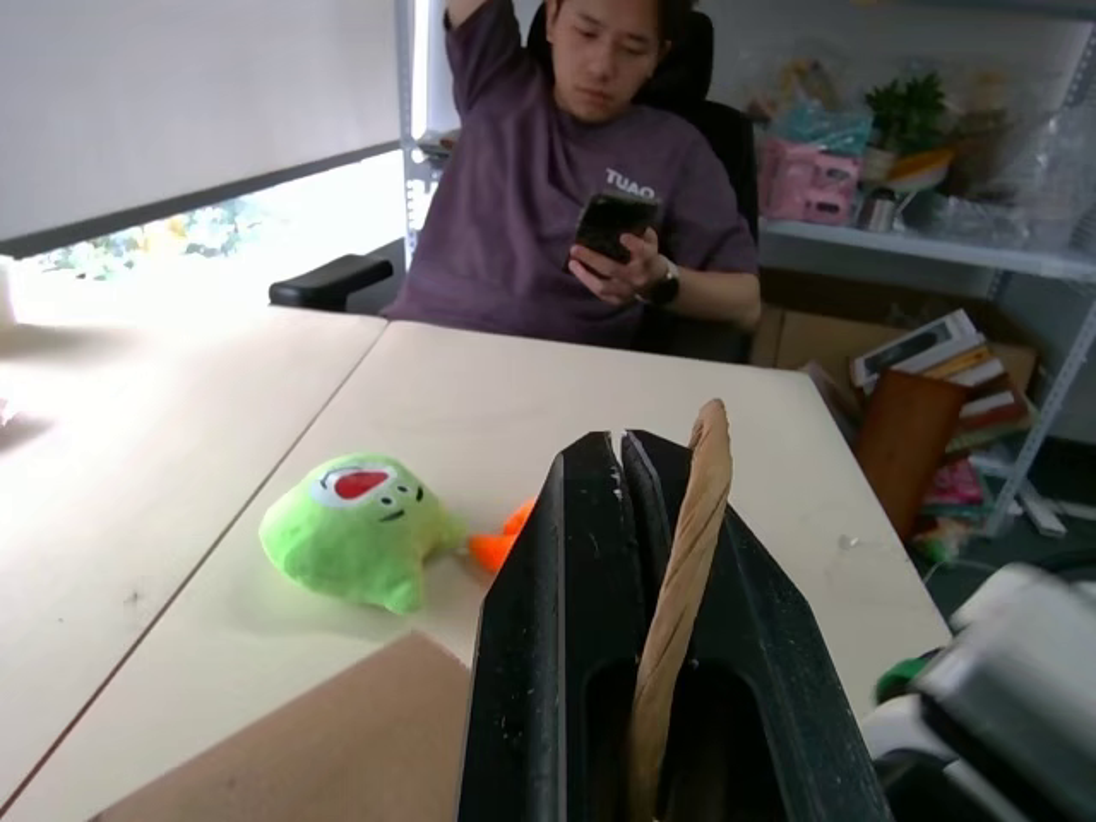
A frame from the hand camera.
further back: the orange plush toy at pixel (488, 548) or the green plush toy at pixel (351, 535): The orange plush toy.
the green plush toy at pixel (351, 535) physical width: 7.6 cm.
d(the orange plush toy at pixel (488, 548), the green plush toy at pixel (351, 535)): 8.1 cm.
